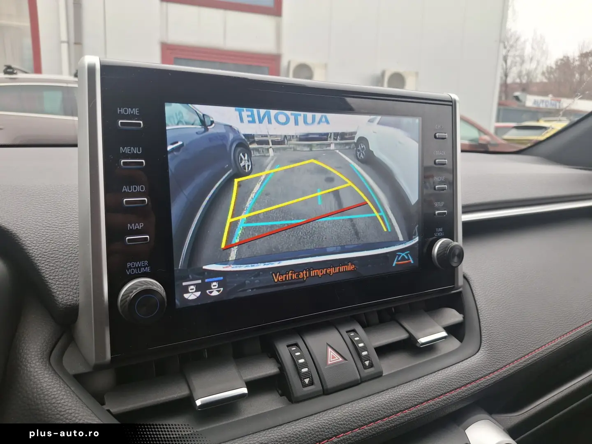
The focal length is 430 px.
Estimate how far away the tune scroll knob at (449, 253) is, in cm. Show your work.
Edge pixels: (431, 253), (463, 253)
Physical size ≈ 2.3 cm
Size in pixels = 463 - 431 = 32 px
Distance = focal length × physical size / size in pixels = 430 × 2.3 / 32 = 30.9 cm
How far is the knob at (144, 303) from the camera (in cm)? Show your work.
Edge pixels: (117, 301), (166, 301)
Physical size ≈ 2.3 cm
Size in pixels = 166 - 117 = 49 px
Distance = focal length × physical size / size in pixels = 430 × 2.3 / 49 = 20.2 cm
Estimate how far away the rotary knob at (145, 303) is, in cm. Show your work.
Edge pixels: (117, 300), (166, 300)
Physical size ≈ 2.3 cm
Size in pixels = 166 - 117 = 49 px
Distance = focal length × physical size / size in pixels = 430 × 2.3 / 49 = 20.2 cm
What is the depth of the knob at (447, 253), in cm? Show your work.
Edge pixels: (431, 253), (464, 253)
Physical size ≈ 2.3 cm
Size in pixels = 464 - 431 = 33 px
Distance = focal length × physical size / size in pixels = 430 × 2.3 / 33 = 30.0 cm
